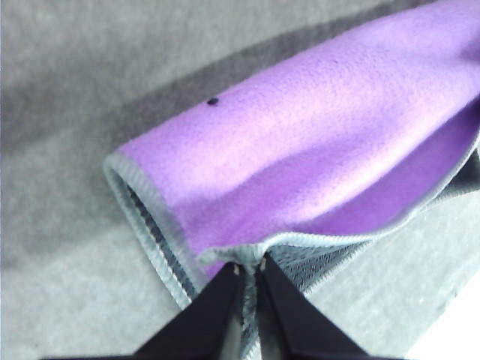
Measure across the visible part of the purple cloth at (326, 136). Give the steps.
True size ≈ 9.7 cm
Edges: (289, 58), (371, 231)
Size in pixels = sqrt((371 - 289)^2 + (231 - 58)^2) = 191 px
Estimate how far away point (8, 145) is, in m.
0.110
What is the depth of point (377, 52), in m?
0.168
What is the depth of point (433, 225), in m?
0.293
